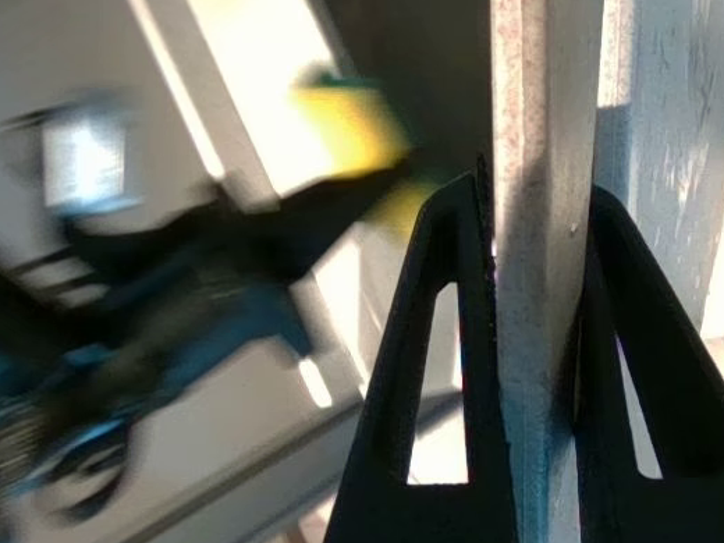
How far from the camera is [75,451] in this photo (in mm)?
395

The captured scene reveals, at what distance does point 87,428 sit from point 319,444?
509 mm

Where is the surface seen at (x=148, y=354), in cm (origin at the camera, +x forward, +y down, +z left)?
(38.4, 3.4, 8.8)

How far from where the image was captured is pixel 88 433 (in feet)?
1.282

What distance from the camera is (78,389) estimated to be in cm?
38.5

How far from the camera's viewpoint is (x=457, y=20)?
0.780 metres

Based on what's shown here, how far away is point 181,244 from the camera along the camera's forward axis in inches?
15.53

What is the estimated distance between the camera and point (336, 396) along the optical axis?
32.63 inches

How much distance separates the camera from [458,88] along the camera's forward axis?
2.515 ft

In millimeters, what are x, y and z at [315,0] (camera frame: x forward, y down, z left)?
(705, -213, 36)

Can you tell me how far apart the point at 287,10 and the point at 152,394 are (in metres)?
0.423

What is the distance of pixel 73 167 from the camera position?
1.208 ft

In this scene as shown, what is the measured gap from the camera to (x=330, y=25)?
27.85 inches

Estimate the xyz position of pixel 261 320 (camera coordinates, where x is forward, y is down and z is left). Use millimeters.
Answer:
(387, 20, 42)
